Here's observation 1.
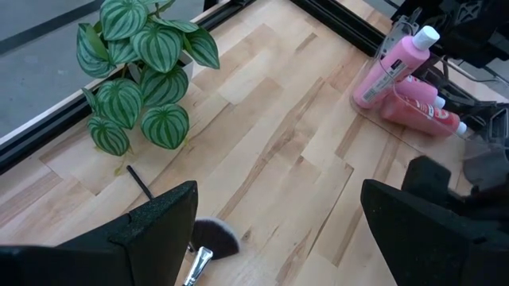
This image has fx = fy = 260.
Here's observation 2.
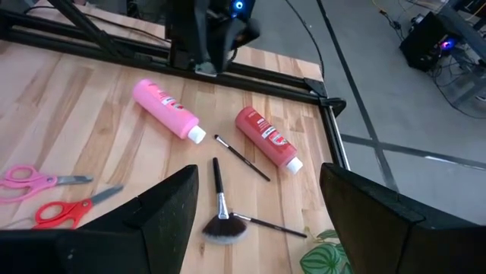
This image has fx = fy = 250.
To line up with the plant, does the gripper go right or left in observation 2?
right

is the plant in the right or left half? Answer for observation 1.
left

